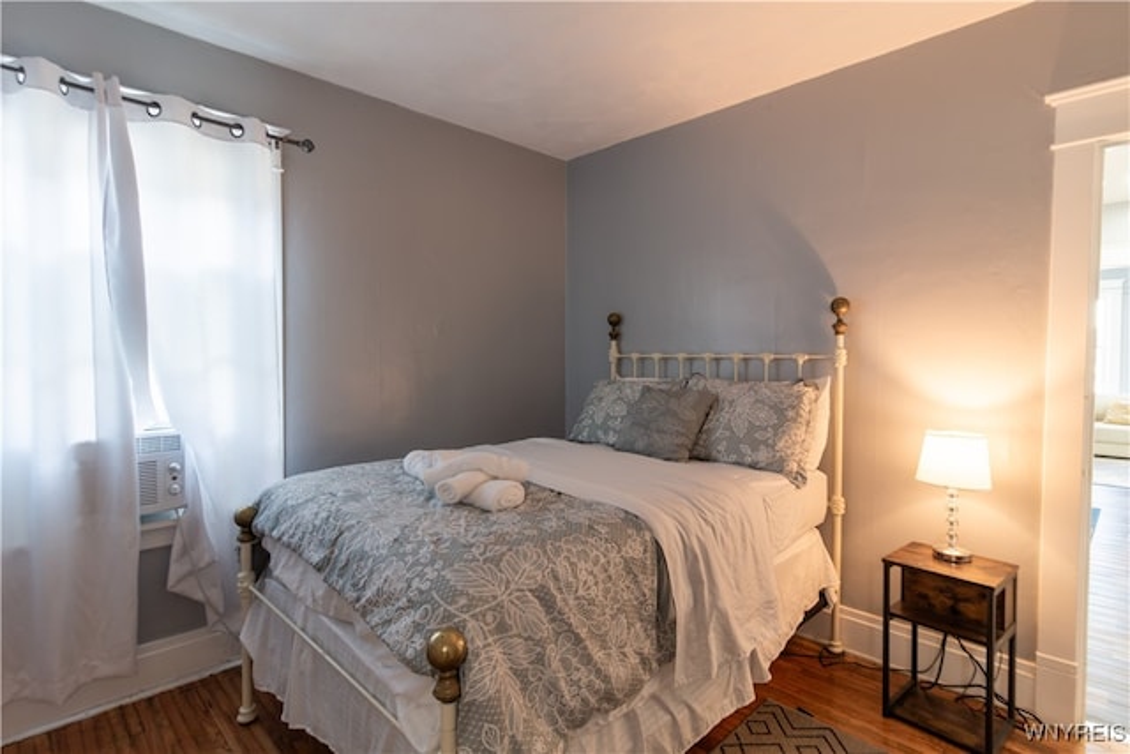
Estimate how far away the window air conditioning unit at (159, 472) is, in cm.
223.6
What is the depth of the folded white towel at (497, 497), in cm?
172.1
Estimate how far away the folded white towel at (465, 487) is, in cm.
174.8
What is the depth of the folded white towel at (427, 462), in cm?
210.7
